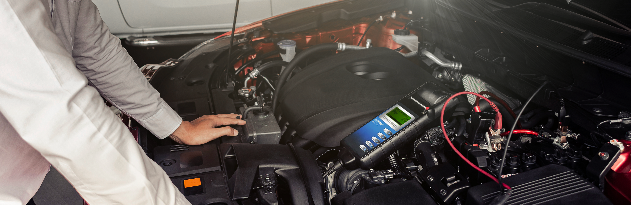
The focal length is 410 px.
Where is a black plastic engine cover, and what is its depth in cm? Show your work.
Location: (347, 92)
Endpoints: (283, 116), (416, 65)
Apparent span = sqrt((416 - 283)**2 + (116 - 65)**2) = 142 px
True span ~ 44.7 cm
Depth = focal length * true span / apparent span = 410 * 44.7 / 142 = 129.1 cm
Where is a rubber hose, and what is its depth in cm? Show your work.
Location: (296, 63)
Endpoints: (272, 96), (337, 43)
Apparent span = sqrt((337 - 272)**2 + (96 - 43)**2) = 84 px
True span ~ 32.1 cm
Depth = focal length * true span / apparent span = 410 * 32.1 / 84 = 156.7 cm
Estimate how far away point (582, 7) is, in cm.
98.2
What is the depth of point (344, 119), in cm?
115.7
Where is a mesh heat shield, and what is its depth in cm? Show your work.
Location: (485, 86)
Endpoints: (463, 81), (521, 104)
Apparent span = sqrt((521 - 463)**2 + (104 - 81)**2) = 62 px
True span ~ 20.2 cm
Depth = focal length * true span / apparent span = 410 * 20.2 / 62 = 133.6 cm
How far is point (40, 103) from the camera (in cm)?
68.2
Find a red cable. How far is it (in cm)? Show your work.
Location: (453, 145)
Endpoints: (457, 92), (505, 187)
Apparent span = sqrt((505 - 457)**2 + (187 - 92)**2) = 106 px
True span ~ 26.4 cm
Depth = focal length * true span / apparent span = 410 * 26.4 / 106 = 102.1 cm
